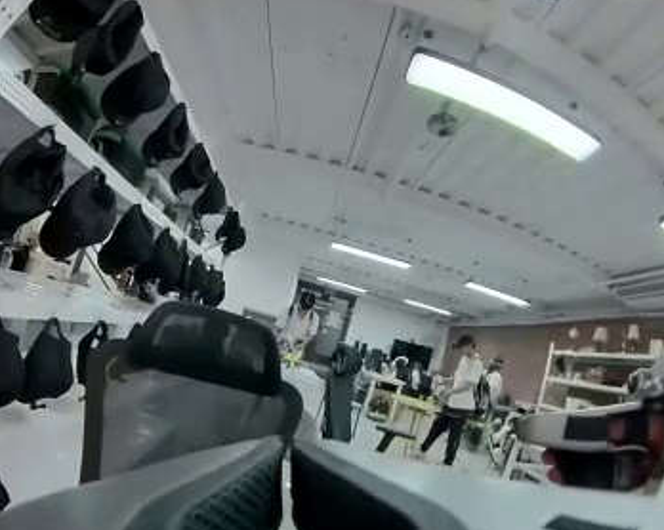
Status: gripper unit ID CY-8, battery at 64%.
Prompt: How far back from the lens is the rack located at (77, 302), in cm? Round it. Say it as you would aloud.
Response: sixty-eight centimetres

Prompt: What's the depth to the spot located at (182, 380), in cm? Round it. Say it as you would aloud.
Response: fifty-nine centimetres

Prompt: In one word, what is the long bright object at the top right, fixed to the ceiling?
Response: Light

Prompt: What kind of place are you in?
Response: An indoor workshop or office

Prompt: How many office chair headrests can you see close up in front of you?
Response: Just one

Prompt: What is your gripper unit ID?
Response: The gripper unit ID is CY-8.

